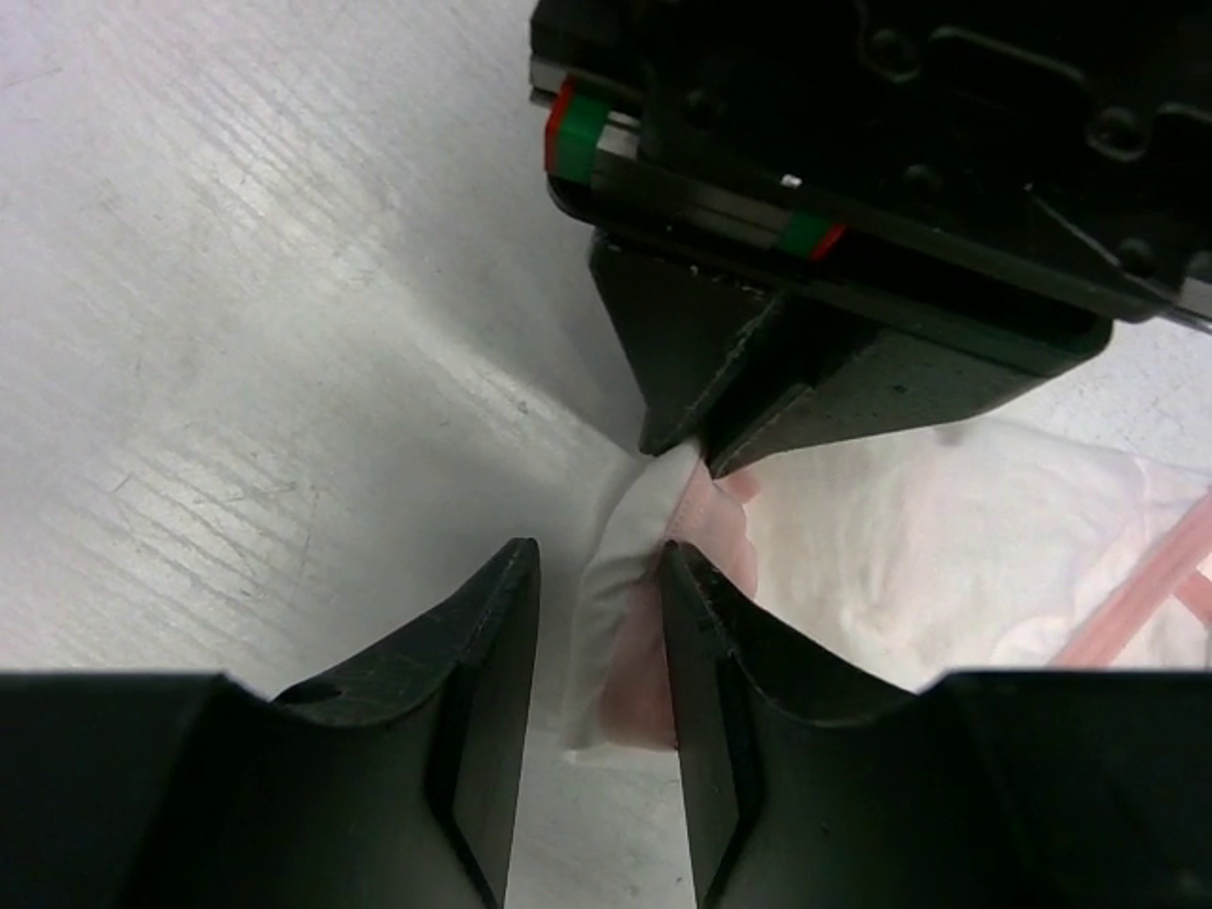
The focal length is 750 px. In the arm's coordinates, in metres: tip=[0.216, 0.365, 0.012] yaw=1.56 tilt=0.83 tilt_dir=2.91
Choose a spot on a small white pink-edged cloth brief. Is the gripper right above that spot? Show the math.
Small white pink-edged cloth brief: pixel (928, 553)
Where the gripper would land: (577, 537)
Offset right in the image ≈ 0.087 m
Offset up in the image ≈ -0.007 m
Image right, in the arm's axes = (cos(yaw), sin(yaw)) = (cos(1.56), sin(1.56)) = (0.011, 1.000)
Image up, in the arm's axes = (-sin(yaw), cos(yaw)) = (-1.000, 0.011)
Move = offset right · image right + offset up · image up = 0.087 · (0.011, 1.000) + (-0.007) · (-1.000, 0.011) = (0.008, 0.087) m
Target = tip + move = (0.216, 0.365) + (0.008, 0.087) = (0.224, 0.452) m
Distance to move = √(0.008² + 0.087²) = 0.087 m
Lined up (within 0.02 m)? 0.087 ≥ 0.02, so no
